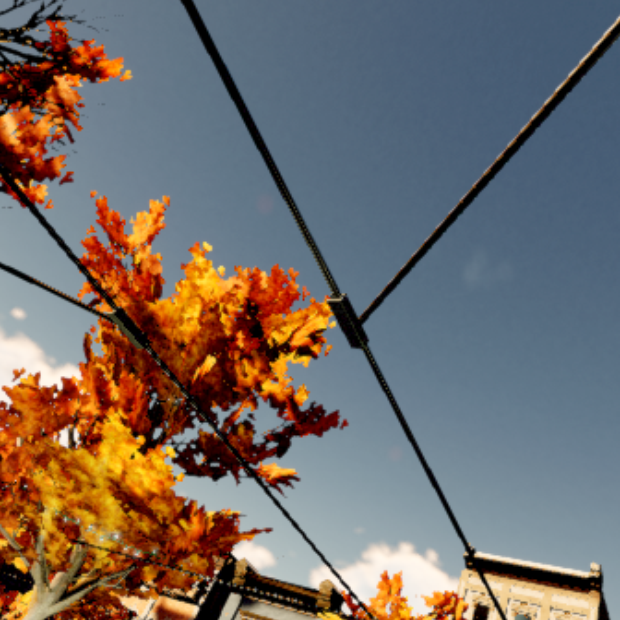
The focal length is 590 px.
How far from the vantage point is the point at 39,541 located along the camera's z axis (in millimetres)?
7647

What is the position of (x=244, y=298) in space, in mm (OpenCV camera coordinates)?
(-943, -139, 8753)

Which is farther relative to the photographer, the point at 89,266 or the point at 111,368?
the point at 89,266

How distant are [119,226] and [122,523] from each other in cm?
445

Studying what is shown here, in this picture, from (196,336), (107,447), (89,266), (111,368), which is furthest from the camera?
(89,266)

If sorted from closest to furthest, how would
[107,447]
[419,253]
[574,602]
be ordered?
[419,253] → [107,447] → [574,602]

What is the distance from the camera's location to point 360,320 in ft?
7.46

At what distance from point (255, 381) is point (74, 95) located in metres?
4.96

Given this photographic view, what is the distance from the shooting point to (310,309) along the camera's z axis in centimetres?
1013

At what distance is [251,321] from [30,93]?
164 inches

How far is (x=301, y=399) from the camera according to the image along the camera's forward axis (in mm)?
10195

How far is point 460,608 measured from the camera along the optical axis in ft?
60.7

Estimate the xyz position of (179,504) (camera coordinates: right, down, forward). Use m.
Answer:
(-1.60, 2.44, 7.27)

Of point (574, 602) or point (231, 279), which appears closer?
point (231, 279)

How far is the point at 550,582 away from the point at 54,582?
20.5 m

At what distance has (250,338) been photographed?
9055mm

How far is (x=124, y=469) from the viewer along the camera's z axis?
694cm

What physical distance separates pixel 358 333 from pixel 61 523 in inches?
271

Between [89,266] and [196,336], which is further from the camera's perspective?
[89,266]

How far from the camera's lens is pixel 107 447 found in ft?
22.5

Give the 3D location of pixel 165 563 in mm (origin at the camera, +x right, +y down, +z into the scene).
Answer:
(-1762, 3130, 7136)

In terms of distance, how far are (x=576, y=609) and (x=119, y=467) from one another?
20.8m

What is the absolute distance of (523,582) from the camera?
22478mm
